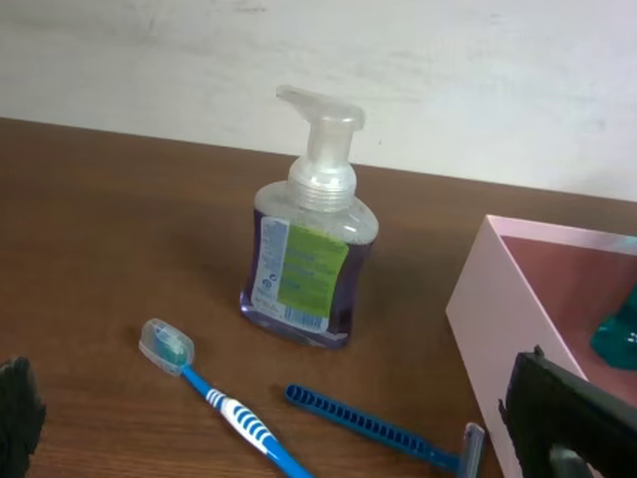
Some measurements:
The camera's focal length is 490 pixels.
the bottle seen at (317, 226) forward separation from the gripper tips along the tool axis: 18.6 cm.
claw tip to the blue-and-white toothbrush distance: 22.3 cm.
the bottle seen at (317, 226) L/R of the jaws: Right.
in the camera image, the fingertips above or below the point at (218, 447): Above.
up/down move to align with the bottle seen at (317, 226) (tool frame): Down: 6.4 cm.
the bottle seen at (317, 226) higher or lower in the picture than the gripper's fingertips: Higher.
